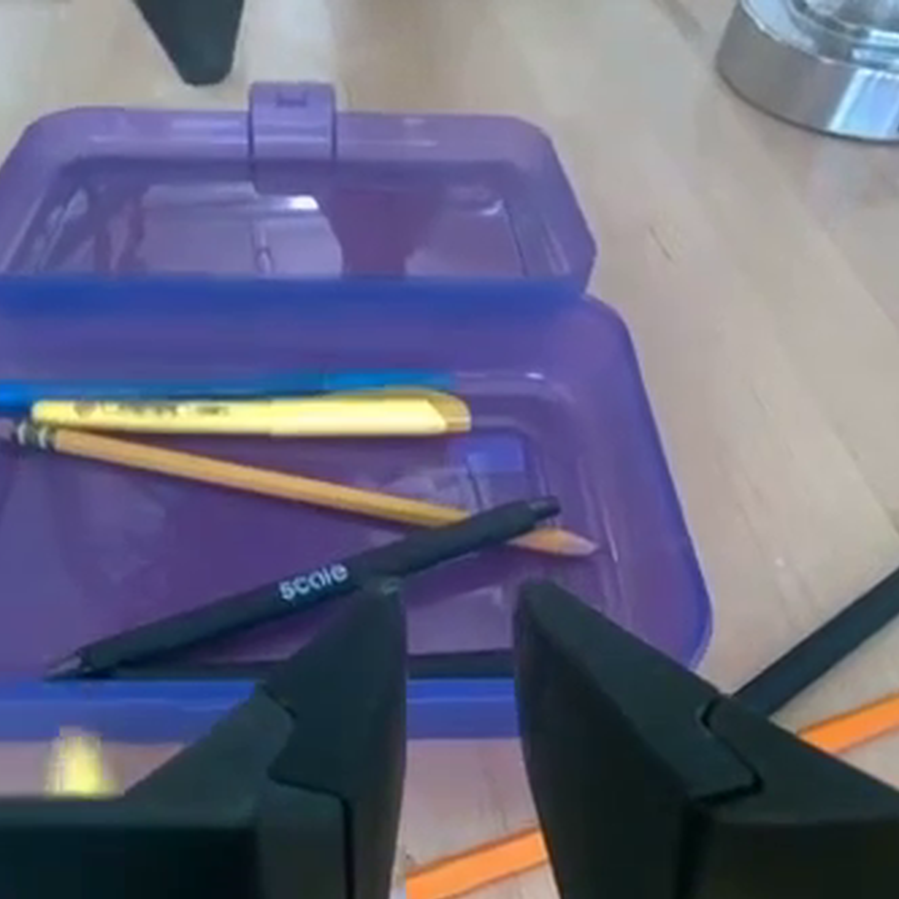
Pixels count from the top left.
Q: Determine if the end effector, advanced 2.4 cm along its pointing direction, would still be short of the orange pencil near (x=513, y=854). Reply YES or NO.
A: YES
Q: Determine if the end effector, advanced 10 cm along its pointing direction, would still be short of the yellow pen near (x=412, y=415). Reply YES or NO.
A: YES
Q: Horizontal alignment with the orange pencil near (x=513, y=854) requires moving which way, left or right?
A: Right
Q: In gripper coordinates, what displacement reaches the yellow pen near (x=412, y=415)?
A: Left 0.2 cm, then down 2.2 cm, then forward 17.1 cm
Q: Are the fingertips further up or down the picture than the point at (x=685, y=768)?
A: Up
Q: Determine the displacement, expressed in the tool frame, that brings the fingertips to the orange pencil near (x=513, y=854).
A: Right 1.9 cm, then down 9.3 cm, then forward 6.1 cm
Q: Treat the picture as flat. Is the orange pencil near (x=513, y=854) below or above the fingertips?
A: Below
